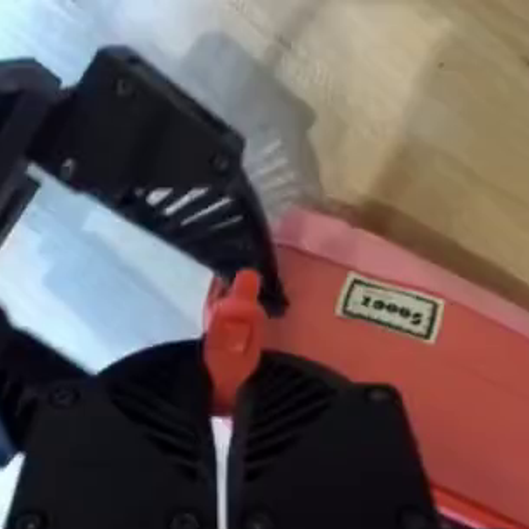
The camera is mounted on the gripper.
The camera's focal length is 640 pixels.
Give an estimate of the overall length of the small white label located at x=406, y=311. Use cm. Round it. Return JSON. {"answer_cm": 4}
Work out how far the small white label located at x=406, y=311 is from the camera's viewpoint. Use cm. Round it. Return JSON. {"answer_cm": 23}
